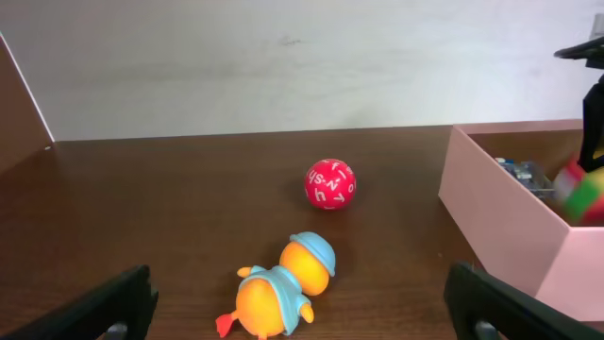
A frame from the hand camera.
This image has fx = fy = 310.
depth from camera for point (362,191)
Point (362,191) appears at a camera distance of 43.9cm.
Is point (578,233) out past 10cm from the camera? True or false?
true
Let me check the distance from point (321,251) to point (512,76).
Measured in 3D, the distance from point (321,251) to point (512,76) is 55.0cm.
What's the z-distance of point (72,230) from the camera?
As far as I can tell, point (72,230) is 39.8cm from the camera.
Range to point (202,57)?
The distance between the lens and point (202,57) is 57.5cm.
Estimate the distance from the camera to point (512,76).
Point (512,76) sits 58.1cm from the camera.
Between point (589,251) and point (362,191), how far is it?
The real-world distance between point (362,191) and point (589,251) is approximately 25.7cm.
